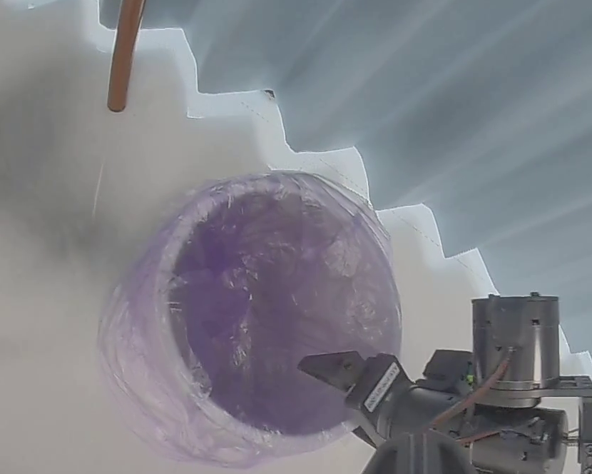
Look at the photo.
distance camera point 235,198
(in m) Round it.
0.32
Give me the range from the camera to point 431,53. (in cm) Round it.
45
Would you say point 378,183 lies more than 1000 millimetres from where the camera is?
no
